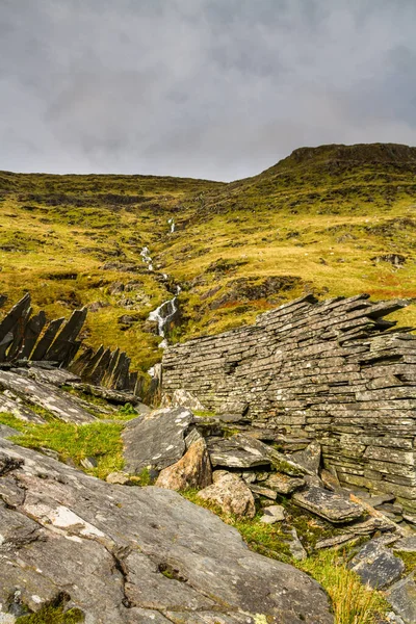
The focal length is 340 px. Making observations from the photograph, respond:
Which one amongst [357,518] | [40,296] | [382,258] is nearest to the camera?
[357,518]

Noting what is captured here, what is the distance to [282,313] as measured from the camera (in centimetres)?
1315

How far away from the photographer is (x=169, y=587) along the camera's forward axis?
11.7ft

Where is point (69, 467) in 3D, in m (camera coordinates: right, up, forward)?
(-2.53, -2.83, 6.21)

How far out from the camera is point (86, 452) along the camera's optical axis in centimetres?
781

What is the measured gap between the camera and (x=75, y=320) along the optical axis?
625 inches

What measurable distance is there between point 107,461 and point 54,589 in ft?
16.0

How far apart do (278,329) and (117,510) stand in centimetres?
933

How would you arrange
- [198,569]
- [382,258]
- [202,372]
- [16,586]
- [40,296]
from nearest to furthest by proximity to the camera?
[16,586]
[198,569]
[202,372]
[40,296]
[382,258]

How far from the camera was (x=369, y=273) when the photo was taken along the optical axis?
217 ft

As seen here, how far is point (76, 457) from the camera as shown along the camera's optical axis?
7398 millimetres

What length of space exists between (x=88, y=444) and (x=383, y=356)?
785cm

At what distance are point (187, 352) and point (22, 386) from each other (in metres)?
8.78

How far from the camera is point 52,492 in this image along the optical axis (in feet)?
15.6

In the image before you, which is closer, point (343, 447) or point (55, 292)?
point (343, 447)

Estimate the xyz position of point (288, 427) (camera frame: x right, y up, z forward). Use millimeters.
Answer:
(2695, -3877, 11406)

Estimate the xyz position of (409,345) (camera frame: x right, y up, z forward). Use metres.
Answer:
(5.20, -0.87, 8.81)

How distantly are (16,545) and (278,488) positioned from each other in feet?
18.2

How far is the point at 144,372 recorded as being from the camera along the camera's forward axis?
122 feet

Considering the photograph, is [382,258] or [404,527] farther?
[382,258]

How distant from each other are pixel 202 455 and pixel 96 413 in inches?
240

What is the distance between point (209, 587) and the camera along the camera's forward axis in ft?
12.4
